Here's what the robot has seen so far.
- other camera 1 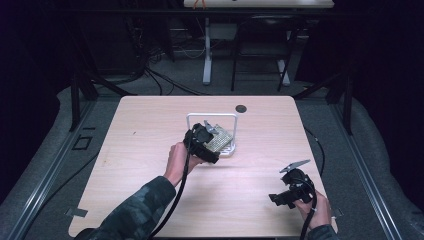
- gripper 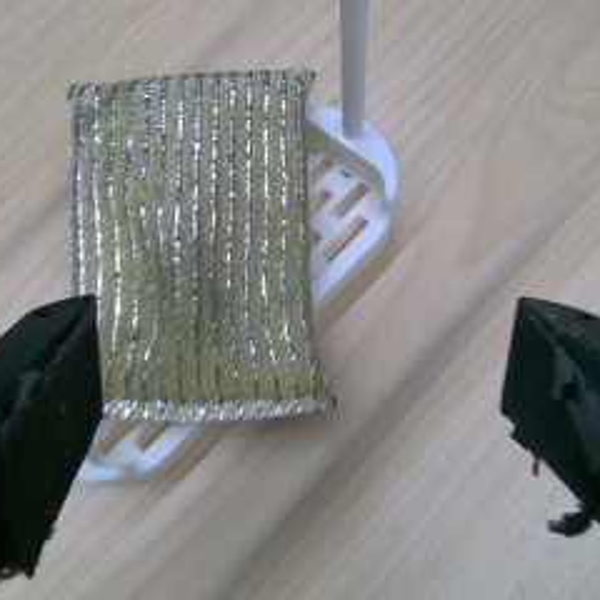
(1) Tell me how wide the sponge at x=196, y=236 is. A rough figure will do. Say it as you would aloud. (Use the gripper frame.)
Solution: nine centimetres
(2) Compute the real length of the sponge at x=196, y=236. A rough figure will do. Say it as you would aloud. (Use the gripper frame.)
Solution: thirteen centimetres
